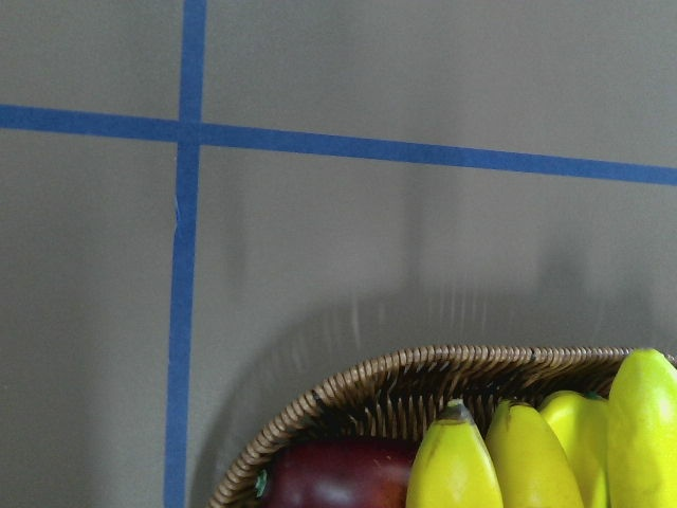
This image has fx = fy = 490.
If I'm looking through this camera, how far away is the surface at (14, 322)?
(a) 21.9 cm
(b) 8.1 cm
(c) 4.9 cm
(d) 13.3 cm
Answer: a
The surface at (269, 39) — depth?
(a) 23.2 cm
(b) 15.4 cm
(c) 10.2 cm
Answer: a
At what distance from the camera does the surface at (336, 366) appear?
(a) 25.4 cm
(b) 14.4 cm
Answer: a
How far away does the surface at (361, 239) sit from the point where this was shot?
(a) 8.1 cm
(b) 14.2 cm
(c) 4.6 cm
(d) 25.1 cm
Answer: d
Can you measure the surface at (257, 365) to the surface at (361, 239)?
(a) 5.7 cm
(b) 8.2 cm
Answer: b
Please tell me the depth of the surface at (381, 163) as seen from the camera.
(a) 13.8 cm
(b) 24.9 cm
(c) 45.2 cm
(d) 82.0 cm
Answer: b
